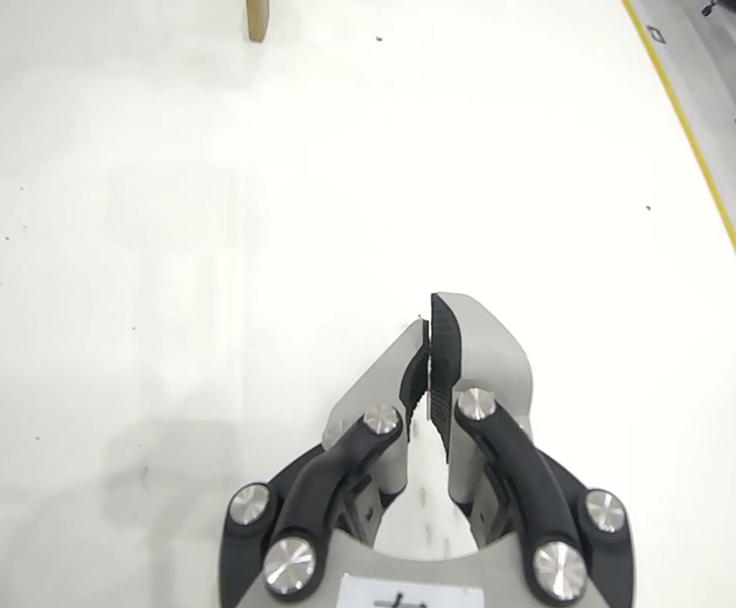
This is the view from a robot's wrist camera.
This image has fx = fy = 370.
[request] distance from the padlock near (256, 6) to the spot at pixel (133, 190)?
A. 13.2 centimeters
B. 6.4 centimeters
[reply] A.
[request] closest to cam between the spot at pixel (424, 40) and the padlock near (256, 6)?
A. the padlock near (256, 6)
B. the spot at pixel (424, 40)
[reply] A.
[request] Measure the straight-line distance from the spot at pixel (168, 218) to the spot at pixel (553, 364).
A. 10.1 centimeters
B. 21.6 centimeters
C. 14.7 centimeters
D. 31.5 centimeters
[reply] B.
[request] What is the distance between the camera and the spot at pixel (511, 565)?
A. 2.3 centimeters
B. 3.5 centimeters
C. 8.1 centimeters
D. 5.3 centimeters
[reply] D.
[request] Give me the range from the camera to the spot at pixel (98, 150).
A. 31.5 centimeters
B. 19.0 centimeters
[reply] B.
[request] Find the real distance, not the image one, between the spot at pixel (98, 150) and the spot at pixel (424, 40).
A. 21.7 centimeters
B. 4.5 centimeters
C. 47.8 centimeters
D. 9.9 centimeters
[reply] A.
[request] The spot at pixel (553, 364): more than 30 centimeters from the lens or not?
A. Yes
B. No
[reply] B.
